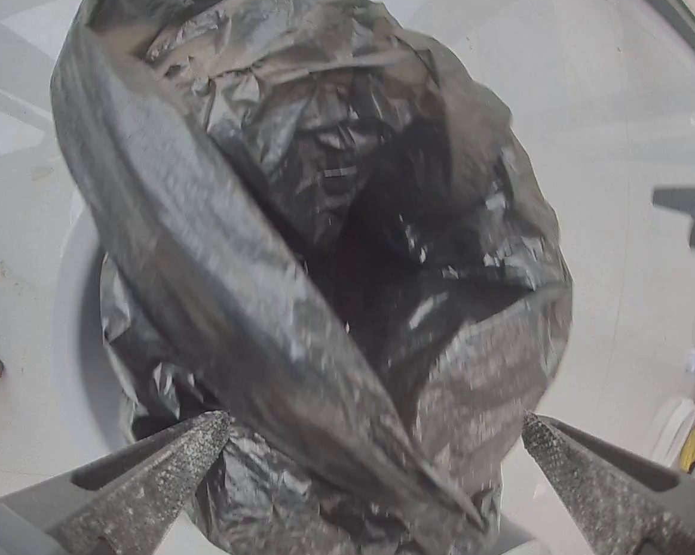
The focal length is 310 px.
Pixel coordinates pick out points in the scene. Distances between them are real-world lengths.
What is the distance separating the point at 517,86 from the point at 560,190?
18.1cm

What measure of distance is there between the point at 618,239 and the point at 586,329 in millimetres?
201

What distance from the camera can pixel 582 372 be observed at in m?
0.549

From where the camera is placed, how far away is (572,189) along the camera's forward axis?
0.436 m

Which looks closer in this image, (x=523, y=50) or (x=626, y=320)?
(x=523, y=50)

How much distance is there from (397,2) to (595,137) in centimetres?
42.4

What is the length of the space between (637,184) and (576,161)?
25.0 centimetres

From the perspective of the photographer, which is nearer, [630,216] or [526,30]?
[526,30]

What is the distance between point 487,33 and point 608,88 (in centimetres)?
32.3

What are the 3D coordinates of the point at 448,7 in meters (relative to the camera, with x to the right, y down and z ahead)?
(0.132, -0.366, 0.319)

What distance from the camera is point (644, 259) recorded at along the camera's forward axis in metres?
0.554

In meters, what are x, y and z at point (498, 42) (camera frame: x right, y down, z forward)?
(0.215, -0.341, 0.349)

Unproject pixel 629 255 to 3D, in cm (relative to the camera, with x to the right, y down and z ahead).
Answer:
(62.2, -4.4, 52.8)

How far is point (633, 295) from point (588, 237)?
27.7 centimetres

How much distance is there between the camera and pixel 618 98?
0.437 m

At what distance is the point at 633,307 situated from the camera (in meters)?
0.572

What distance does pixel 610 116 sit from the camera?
0.437 m

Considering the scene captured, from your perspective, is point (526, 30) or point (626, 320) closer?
point (526, 30)

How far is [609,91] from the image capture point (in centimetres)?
42.6

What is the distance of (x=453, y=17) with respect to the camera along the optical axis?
1.066 feet

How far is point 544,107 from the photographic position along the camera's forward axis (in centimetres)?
39.0
